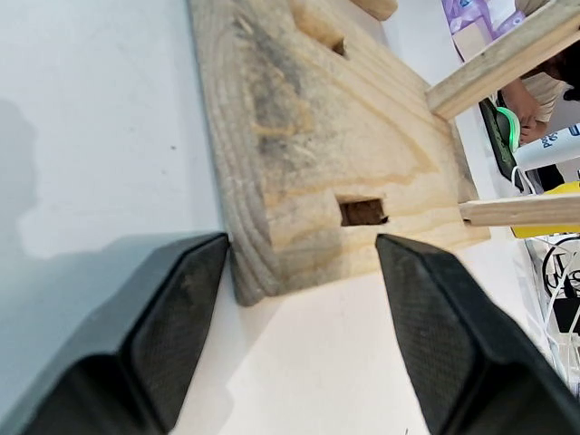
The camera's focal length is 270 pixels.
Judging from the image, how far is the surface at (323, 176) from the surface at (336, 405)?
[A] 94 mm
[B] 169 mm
A
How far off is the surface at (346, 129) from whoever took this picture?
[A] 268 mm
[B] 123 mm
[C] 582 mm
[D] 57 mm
B
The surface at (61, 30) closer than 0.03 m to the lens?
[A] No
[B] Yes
A
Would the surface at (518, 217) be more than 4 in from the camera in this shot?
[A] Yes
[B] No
A
